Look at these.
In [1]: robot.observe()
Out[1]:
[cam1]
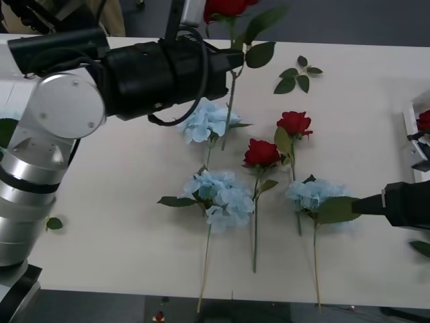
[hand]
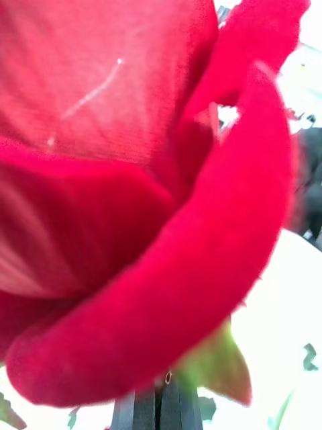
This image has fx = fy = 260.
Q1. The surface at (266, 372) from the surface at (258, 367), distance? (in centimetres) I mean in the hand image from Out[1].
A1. 1.8 centimeters

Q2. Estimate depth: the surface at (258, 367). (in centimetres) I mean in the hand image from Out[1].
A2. 50.7 centimeters

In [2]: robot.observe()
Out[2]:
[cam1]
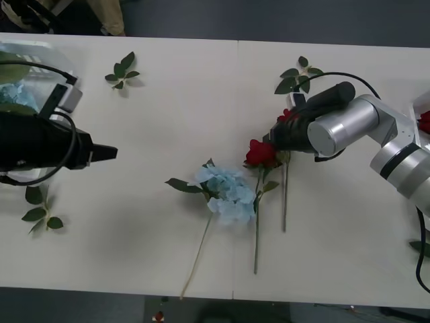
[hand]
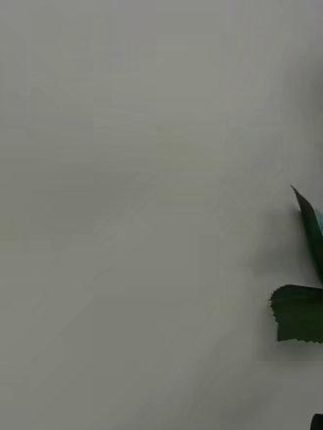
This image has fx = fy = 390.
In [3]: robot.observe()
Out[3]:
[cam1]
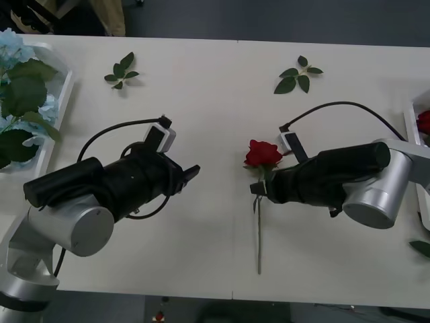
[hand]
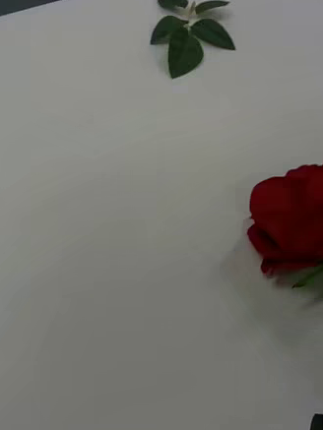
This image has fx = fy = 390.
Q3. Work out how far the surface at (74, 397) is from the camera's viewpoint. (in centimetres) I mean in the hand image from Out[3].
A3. 22.0 centimeters

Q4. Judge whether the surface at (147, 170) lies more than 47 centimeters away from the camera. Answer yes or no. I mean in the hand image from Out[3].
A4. no

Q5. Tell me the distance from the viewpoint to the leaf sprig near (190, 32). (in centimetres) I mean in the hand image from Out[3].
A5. 45.3 centimeters

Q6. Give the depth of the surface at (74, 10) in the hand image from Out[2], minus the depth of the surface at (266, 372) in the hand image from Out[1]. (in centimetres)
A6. -19.3 centimeters

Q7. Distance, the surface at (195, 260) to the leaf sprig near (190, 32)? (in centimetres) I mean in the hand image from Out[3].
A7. 29.5 centimeters

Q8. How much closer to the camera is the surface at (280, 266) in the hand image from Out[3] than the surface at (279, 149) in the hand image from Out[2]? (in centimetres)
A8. 9.5 centimeters

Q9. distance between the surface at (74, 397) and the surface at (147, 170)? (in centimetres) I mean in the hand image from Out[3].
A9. 18.6 centimeters

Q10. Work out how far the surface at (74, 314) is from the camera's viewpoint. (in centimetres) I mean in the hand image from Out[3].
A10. 24.9 centimeters

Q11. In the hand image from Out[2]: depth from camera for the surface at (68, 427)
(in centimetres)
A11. 24.8 centimeters

